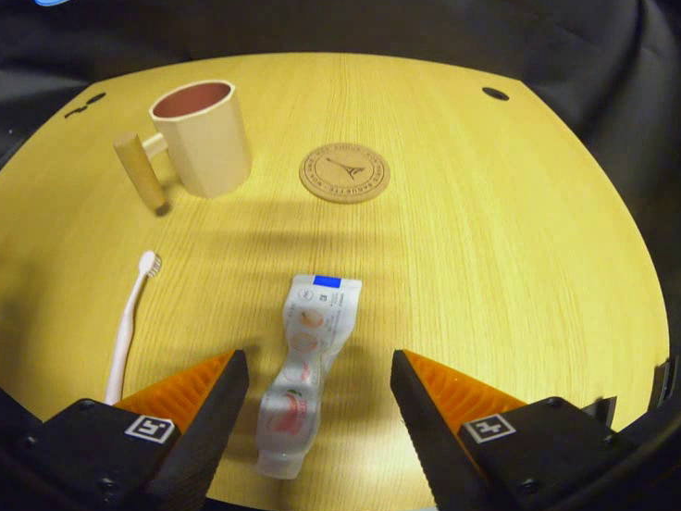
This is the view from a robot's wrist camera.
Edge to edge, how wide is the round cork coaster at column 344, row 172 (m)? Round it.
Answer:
0.09 m
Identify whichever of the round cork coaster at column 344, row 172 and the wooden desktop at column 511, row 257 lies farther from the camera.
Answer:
The round cork coaster
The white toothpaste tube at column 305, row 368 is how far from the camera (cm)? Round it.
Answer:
15 cm
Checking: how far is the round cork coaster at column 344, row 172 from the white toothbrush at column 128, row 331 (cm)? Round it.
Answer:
25 cm
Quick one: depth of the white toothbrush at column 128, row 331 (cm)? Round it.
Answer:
18 cm
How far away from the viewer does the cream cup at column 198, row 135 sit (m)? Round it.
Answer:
0.21 m
